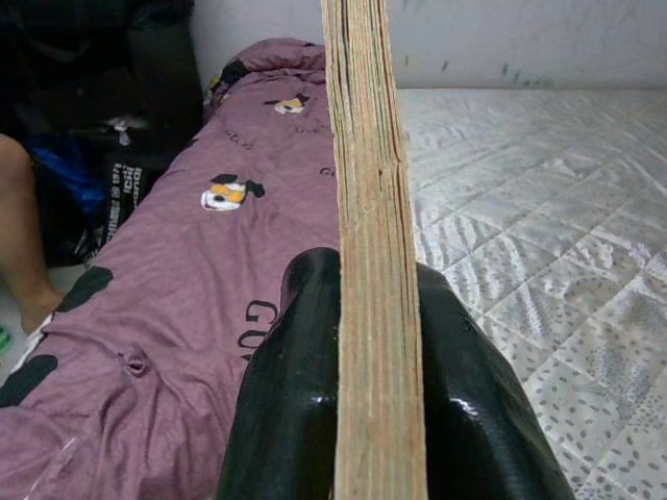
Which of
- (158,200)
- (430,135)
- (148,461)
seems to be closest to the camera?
(148,461)

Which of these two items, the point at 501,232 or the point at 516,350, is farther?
the point at 501,232

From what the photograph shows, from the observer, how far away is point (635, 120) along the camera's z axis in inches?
43.97

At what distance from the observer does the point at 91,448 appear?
365mm

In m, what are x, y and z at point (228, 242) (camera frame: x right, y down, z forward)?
(-0.172, -0.009, 0.690)

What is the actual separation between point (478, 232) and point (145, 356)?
547mm

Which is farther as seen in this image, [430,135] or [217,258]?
[430,135]

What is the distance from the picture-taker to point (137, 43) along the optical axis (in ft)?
3.409

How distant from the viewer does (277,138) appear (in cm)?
101.3

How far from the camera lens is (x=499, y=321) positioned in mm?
567

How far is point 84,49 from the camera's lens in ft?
3.312

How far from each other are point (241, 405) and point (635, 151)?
3.830 feet

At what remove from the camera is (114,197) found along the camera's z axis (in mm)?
1185

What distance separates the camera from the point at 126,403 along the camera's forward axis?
412mm

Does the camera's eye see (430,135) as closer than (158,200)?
No

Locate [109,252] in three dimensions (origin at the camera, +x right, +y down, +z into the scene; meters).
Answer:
(-0.369, 0.008, 0.695)

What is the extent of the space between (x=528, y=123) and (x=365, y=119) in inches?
46.95

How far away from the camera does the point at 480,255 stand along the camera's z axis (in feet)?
2.226

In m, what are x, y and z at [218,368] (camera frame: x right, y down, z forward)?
(-0.119, 0.124, 0.434)

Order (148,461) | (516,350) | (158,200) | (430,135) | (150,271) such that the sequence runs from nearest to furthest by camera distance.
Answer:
(148,461) → (516,350) → (150,271) → (158,200) → (430,135)

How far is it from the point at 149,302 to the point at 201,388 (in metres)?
0.213

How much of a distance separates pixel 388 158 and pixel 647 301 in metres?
0.675

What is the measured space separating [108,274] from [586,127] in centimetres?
114.2
